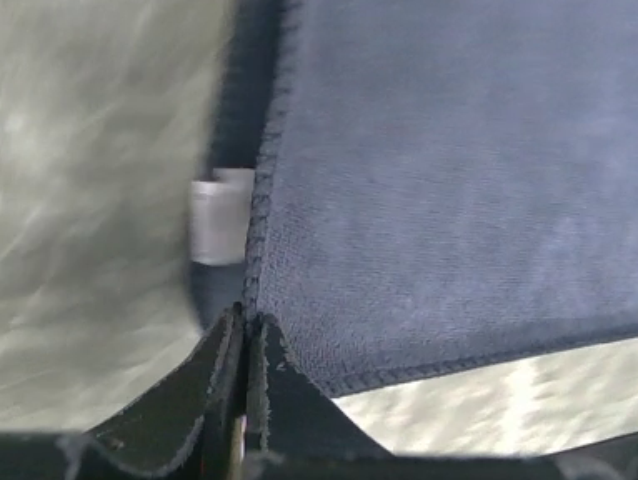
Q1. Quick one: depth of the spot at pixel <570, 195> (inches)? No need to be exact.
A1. 9 in

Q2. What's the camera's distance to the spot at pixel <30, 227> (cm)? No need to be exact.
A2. 15 cm

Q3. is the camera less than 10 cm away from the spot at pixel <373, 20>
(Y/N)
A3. N

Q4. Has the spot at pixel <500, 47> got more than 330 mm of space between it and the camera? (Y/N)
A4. N

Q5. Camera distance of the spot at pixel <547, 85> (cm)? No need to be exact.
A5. 21 cm

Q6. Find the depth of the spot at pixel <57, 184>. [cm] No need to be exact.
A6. 15 cm

